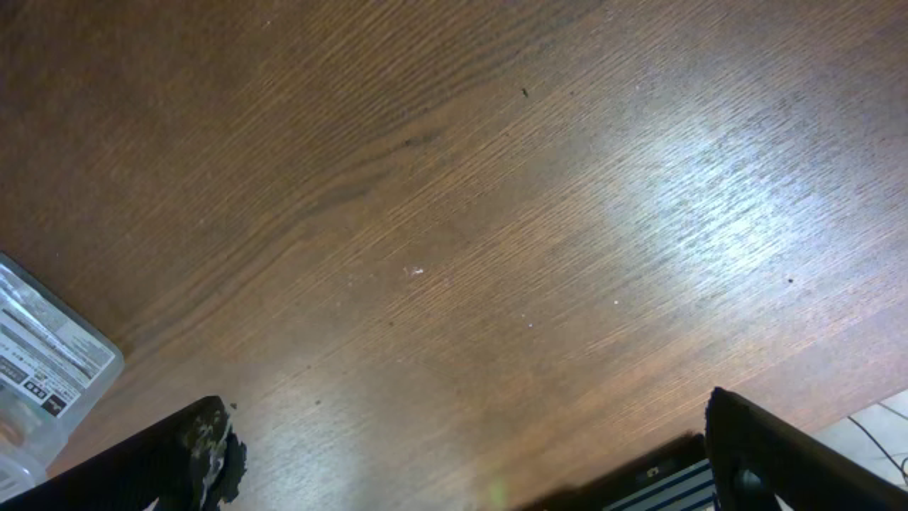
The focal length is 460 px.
Operator: In this image, is the container at <61, 361> less than 150 millimetres from the tips of the fingers?
Robot: No
